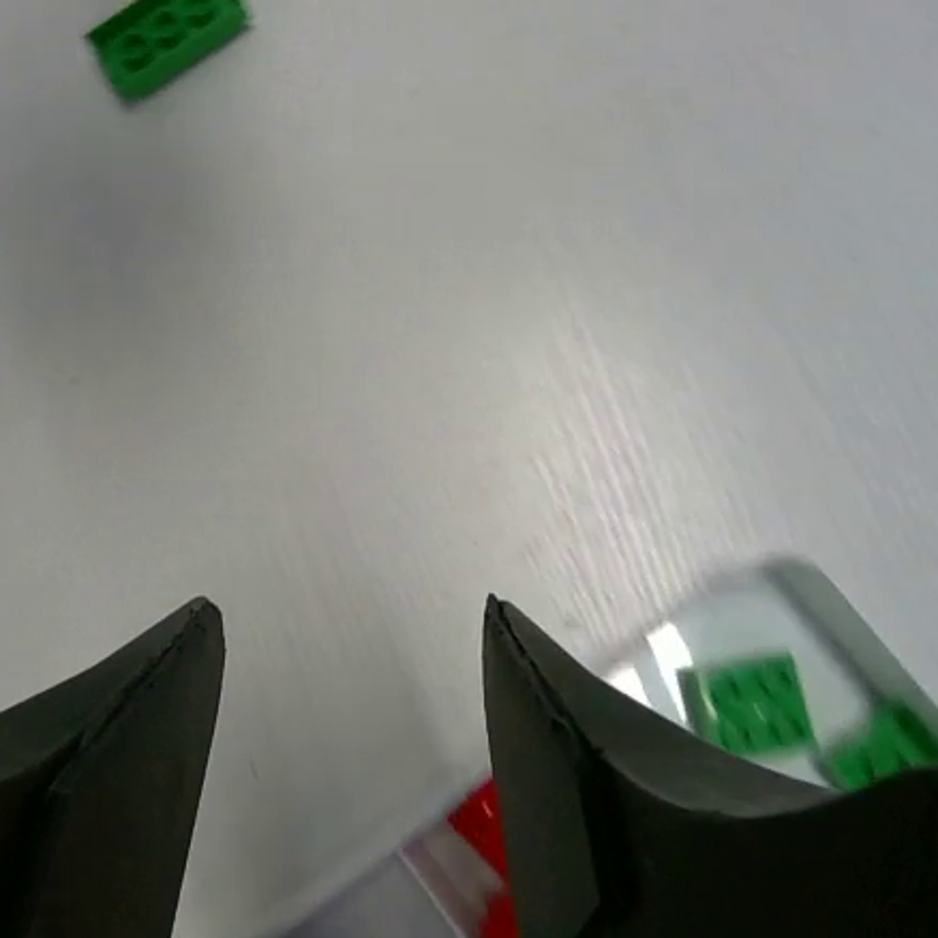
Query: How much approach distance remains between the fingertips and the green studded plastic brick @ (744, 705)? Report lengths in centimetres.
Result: 4.5 centimetres
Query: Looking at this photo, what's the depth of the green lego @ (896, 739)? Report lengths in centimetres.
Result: 27.1 centimetres
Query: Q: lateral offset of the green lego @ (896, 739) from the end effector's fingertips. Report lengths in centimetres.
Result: 17.3 centimetres right
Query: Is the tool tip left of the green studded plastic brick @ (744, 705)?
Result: yes
